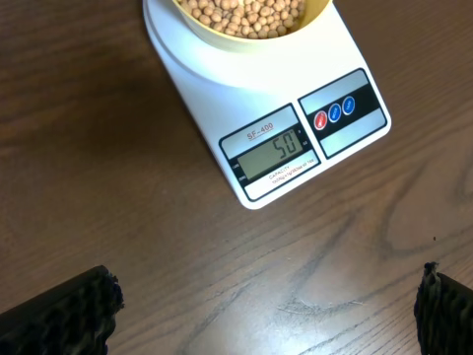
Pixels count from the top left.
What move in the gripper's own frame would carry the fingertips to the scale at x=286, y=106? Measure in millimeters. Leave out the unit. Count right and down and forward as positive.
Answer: 12, -10, 183
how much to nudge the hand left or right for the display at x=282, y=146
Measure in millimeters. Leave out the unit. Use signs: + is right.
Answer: 9
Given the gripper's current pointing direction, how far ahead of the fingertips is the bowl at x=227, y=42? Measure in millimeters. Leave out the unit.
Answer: 147
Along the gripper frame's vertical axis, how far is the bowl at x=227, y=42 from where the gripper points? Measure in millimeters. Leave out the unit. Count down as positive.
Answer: -60
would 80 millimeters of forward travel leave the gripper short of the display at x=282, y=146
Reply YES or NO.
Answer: YES
